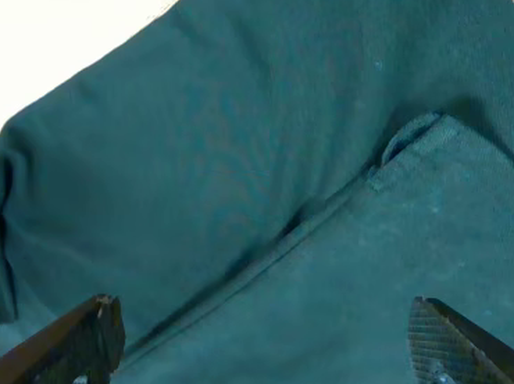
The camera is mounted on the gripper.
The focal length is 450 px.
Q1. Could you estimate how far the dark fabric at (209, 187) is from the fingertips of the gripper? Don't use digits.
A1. eighteen centimetres

